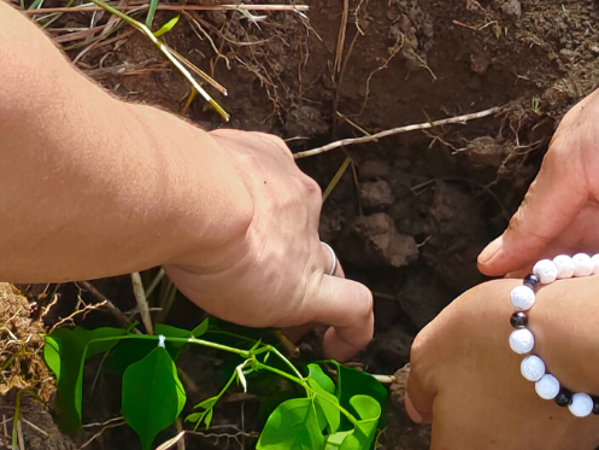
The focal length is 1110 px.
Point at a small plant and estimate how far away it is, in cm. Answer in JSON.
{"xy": [256, 363], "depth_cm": 51.1}
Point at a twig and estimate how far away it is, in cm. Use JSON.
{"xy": [401, 129], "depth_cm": 56.4}
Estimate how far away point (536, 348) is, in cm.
45.1
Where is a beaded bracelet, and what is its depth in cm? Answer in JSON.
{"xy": [526, 335], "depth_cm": 44.7}
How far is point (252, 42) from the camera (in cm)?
55.2
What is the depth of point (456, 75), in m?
0.571
